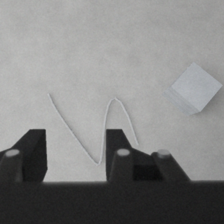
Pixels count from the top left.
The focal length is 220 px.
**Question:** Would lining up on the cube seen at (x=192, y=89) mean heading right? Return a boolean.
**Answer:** true

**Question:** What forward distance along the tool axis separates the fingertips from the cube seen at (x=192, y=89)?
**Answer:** 8.9 in

